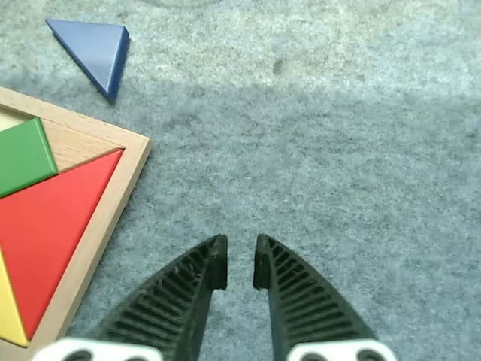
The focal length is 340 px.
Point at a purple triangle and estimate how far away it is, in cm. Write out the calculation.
Location: (94, 45)
Edge pixels: (77, 63), (121, 25)
Apparent span = √((121 − 77)² + (63 − 25)²) = 58 px
Physical span ≈ 3.3 cm
Distance from the camera = focal length × physical span / apparent span = 340 × 3.3 / 58 = 19.3 cm
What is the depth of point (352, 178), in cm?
18.3
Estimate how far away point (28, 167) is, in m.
0.168
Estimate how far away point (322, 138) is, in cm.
19.0
